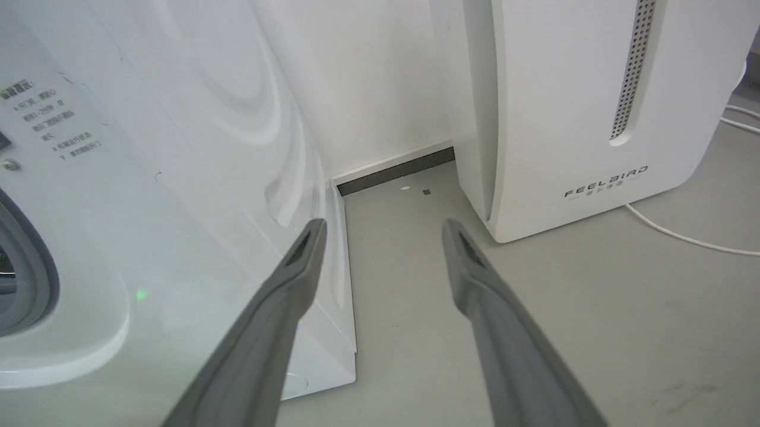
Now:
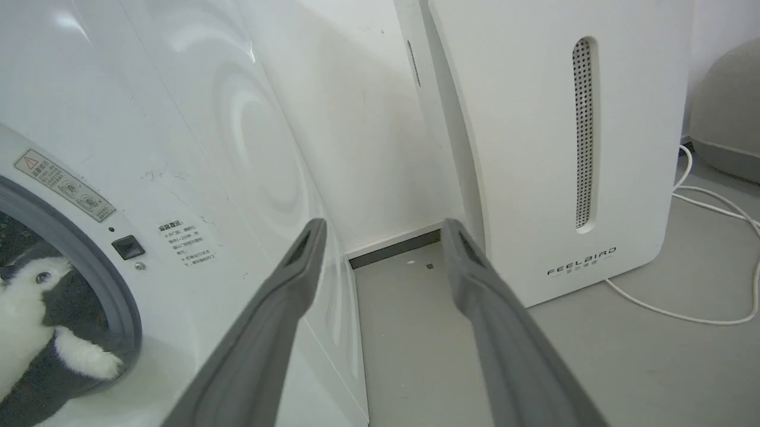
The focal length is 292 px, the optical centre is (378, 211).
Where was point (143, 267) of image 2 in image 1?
[16, 166]
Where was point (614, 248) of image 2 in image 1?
[645, 166]
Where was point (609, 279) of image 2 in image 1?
[630, 204]
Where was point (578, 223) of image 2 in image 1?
[612, 134]
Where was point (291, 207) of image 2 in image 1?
[253, 107]
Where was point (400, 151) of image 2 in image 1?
[395, 50]
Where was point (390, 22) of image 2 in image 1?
out of view
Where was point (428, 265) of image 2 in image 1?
[425, 191]
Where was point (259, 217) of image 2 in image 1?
[190, 103]
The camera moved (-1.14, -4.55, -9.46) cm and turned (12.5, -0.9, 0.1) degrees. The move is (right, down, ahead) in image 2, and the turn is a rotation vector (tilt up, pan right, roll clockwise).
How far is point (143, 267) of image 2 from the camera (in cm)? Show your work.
Match in image 1: (16, 166)
Lens distortion: too large to triangulate
Depth ≈ 29.1 cm
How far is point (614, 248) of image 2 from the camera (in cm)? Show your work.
Match in image 1: (645, 166)
Lens distortion: too large to triangulate
Depth ≈ 56.4 cm
